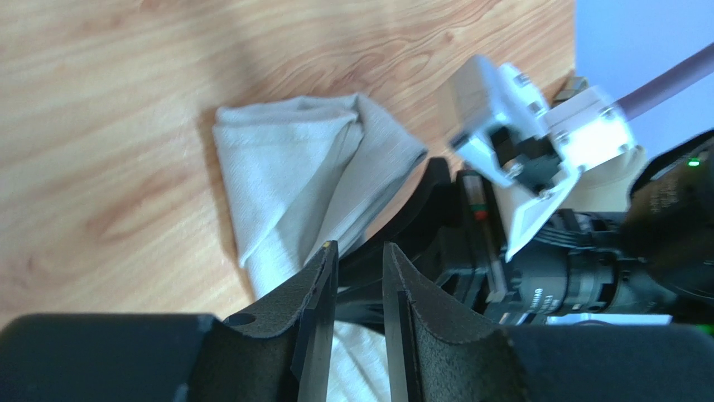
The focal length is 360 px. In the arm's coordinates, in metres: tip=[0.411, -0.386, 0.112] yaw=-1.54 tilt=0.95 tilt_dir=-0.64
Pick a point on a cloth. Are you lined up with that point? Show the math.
Cloth: pixel (321, 157)
Going straight down, the gripper lands at: (265, 216)
Gap right in the picture ~ 0.041 m
Gap up in the picture ~ 0.034 m
Picture right, in the arm's axes = (cos(yaw), sin(yaw)) = (cos(-1.54), sin(-1.54)) = (0.031, -1.000)
Picture up, in the arm's axes = (-sin(yaw), cos(yaw)) = (1.000, 0.031)
Move = gap right * picture right + gap up * picture up = 0.041 * (0.031, -1.000) + 0.034 * (1.000, 0.031) = (0.035, -0.040) m
New position = tip + move = (0.411, -0.386) + (0.035, -0.040) = (0.446, -0.426) m
Distance to move = sqrt(0.035**2 + (-0.040)**2) = 0.053 m
Lined up (within 0.02 m)? 0.053 >= 0.02, so no
